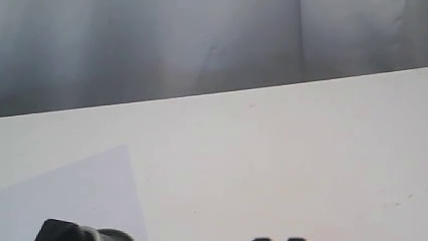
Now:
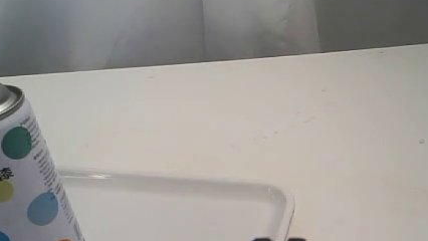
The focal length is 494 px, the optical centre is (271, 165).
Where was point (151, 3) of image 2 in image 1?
[244, 9]
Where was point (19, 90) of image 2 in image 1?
out of view
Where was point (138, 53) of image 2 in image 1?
[231, 64]
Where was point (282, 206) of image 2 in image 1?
out of view
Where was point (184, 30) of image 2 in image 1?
[281, 36]
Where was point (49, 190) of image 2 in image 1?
out of view
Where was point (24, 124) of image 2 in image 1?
out of view
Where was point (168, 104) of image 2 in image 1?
[275, 150]
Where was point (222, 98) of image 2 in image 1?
[337, 140]
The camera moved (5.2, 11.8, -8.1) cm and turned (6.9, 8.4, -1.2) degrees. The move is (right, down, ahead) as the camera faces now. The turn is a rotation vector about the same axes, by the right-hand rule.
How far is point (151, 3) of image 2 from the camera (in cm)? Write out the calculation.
In image 1: (244, 9)
Lens distortion: small
With the camera's turn undone = (244, 9) rotated by (-6.9, -8.4, 1.2) degrees = (175, 69)
Disparity in y = 69 − 3 = 66 px
Pixels from centre = 69 − 165 = -96 px
Depth = (focal length × move down − pixels from centre × move ahead) ÷ disparity = (494 × 11.8 − (-96) × (-8.1)) ÷ 66 = (5829.2 − 777.6) ÷ 66 = 5051.6 ÷ 66 = 76.5 cm
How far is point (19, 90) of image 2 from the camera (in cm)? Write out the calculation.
In image 1: out of view, so can't triangulate
Depth by eye ≈ 32.3 cm
